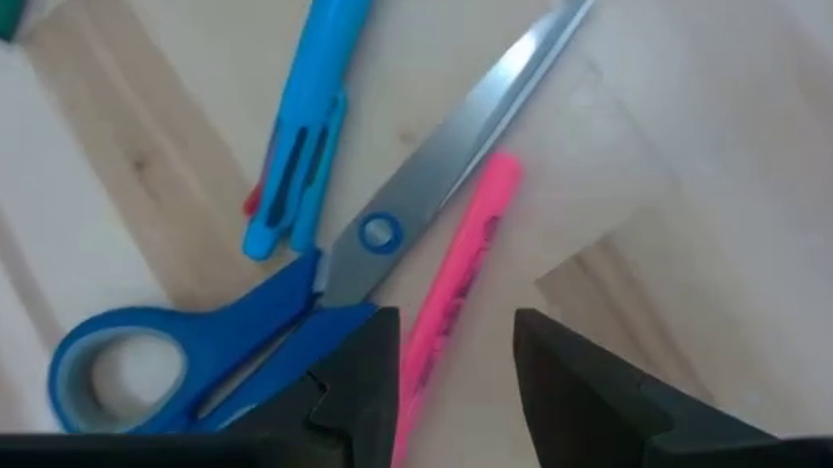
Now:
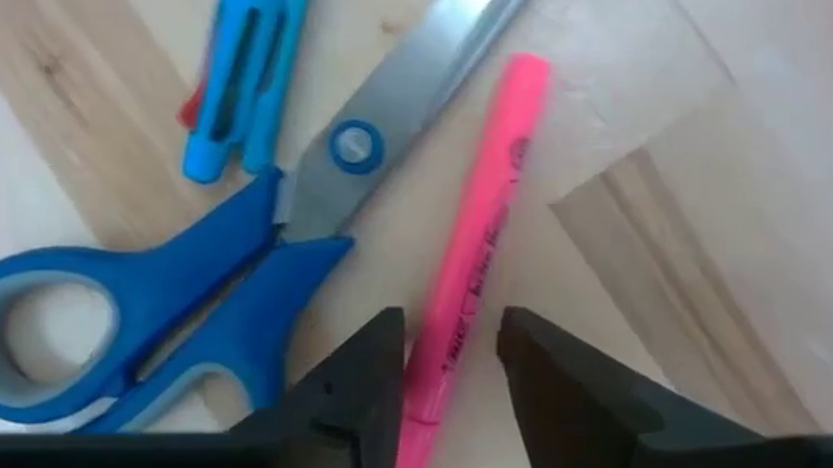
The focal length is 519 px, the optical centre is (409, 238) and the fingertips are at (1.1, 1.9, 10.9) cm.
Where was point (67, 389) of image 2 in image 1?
[141, 423]
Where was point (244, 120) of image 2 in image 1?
[292, 211]
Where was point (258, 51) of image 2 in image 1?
[305, 159]
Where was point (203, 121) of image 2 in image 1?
[260, 212]
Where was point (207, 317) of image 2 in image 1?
[258, 367]
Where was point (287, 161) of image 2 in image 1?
[325, 242]
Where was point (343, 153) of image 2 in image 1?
[368, 239]
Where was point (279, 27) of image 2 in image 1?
[321, 140]
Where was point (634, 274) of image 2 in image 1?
[604, 338]
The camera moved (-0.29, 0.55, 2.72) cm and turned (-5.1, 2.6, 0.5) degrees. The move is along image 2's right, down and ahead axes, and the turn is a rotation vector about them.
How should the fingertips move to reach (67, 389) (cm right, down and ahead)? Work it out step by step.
Match in image 1: (141, 423)
Lens distortion: small
With the camera's turn undone = (141, 423) rotated by (5.1, -2.6, -0.5) degrees = (120, 379)
Parallax in x = 120 − 67 = 53 px
Pixels from centre = 120 − 409 = -289 px
Depth = (focal length × move right − pixels from centre × move ahead) / parallax = (519 × (-0.29) − (-289) × 2.72) / 53 = (-150.51 − (-786.08)) / 53 = 635.57 / 53 = 12.0 cm
Right of the camera = (x − centre x) × depth / focal length = (67 − 409) × 12.0 / 519 = -7.9 cm
Down from the camera = (y − centre y) × depth / focal length = (389 − 238) × 12.0 / 519 = 3.5 cm
Offset = (right, down, depth) − fingertips = (-7.9, 3.5, 12.0) − (1.1, 1.9, 10.9) = (-9.0, 1.6, 1.1) cm
Between the fingers? no
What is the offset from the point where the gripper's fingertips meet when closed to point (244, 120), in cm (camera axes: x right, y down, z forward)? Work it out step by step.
Match in image 1: (292, 211)
Lens distortion: small
With the camera's turn undone = (292, 211) rotated by (5.1, -2.6, -0.5) degrees = (265, 165)
Parallax in y = 165 − 120 = 45 px
Pixels from centre = 165 − 238 = -73 px
Depth = (focal length × move down − pixels from centre × move ahead) / parallax = (519 × 0.55 − (-73) × 2.72) / 45 = (285.45 − (-198.56)) / 45 = 484.01 / 45 = 10.8 cm
Right of the camera = (x − centre x) × depth / focal length = (244 − 409) × 10.8 / 519 = -3.4 cm
Down from the camera = (y − centre y) × depth / focal length = (120 − 238) × 10.8 / 519 = -2.5 cm
Offset = (right, down, depth) − fingertips = (-3.4, -2.5, 10.8) − (1.1, 1.9, 10.9) = (-4.5, -4.4, -0.1) cm
Between the fingers? no
